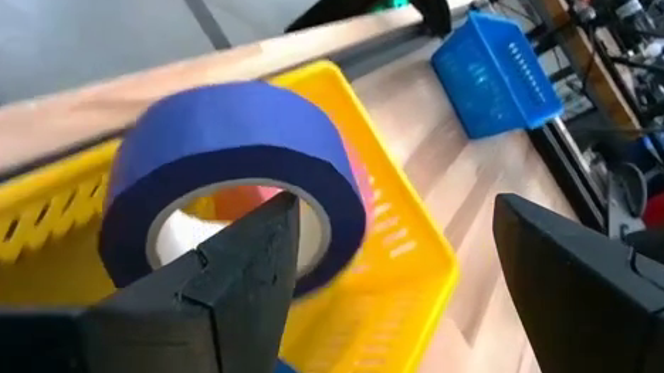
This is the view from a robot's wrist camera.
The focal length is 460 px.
| finger alignment to the yellow basket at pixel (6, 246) | Left by 10 centimetres; down by 1 centimetre. |
